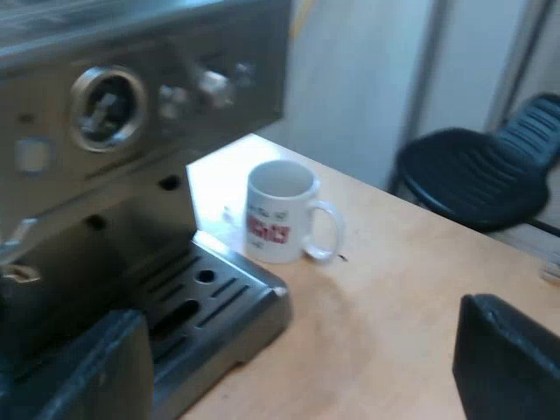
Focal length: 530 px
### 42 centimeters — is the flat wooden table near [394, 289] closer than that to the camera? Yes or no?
No.

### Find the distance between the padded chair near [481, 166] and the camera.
Around 115.1 centimeters.

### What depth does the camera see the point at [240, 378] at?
Around 47.7 centimeters.

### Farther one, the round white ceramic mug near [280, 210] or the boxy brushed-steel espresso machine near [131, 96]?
The round white ceramic mug.

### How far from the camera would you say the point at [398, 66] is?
Around 122.3 centimeters.

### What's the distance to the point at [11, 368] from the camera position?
Around 40.3 centimeters.

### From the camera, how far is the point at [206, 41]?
Around 30.4 centimeters.

